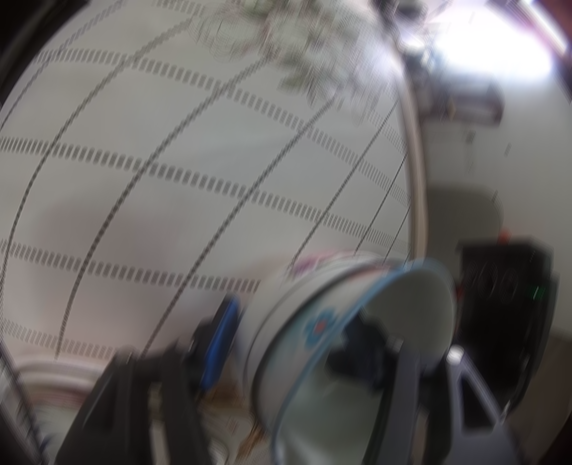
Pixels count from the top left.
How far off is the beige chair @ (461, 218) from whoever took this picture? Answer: 60.5 cm
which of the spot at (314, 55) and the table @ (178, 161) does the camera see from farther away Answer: The spot at (314, 55)
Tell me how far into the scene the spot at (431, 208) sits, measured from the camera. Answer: 67.7 cm
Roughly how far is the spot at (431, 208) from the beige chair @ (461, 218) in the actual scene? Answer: 13.0 cm
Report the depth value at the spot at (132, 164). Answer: 8.4 cm
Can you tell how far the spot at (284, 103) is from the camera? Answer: 12.3 cm
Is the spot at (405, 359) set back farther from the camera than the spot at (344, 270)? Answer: No
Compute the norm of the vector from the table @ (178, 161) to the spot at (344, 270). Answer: 9.8 cm
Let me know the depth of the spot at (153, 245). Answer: 10.0 cm
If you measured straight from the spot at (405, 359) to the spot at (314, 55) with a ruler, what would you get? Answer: 20.0 cm
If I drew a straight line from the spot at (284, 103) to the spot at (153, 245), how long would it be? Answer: 11.7 cm
